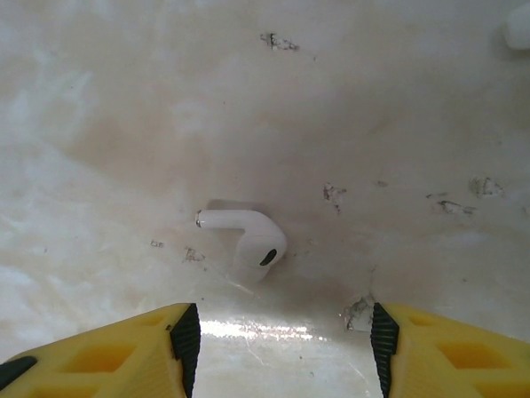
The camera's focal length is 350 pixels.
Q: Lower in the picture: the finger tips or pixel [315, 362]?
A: Pixel [315, 362].
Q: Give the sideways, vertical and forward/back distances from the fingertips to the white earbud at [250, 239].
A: Left: 0.5 in, then up: 0.1 in, then forward: 1.3 in.
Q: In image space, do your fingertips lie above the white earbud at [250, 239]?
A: No.
